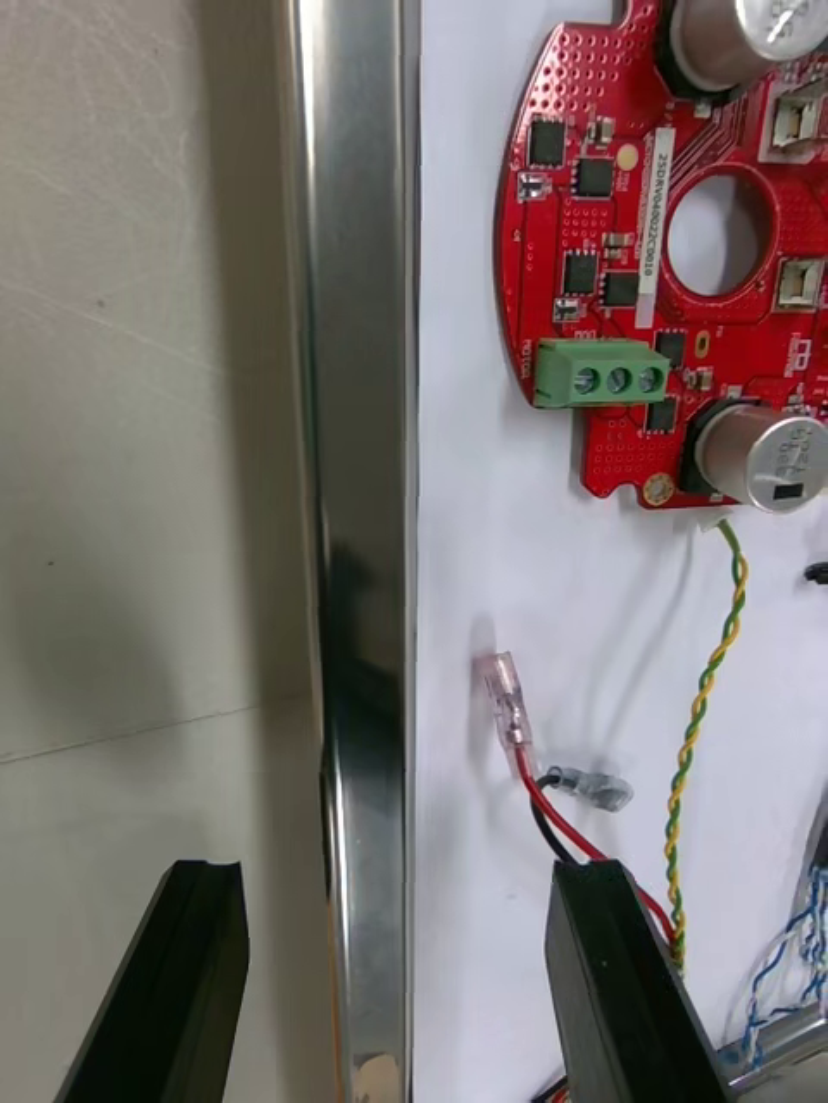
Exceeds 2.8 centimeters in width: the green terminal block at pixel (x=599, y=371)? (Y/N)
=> N
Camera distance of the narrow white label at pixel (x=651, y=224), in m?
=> about 0.111 meters
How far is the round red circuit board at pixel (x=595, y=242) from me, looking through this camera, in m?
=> about 0.110 meters
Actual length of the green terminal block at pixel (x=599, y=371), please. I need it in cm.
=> about 2.2 centimeters
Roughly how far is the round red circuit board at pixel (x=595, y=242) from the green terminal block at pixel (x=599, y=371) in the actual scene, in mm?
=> about 21 millimeters
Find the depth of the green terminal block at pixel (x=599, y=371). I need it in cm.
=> about 10.9 centimeters
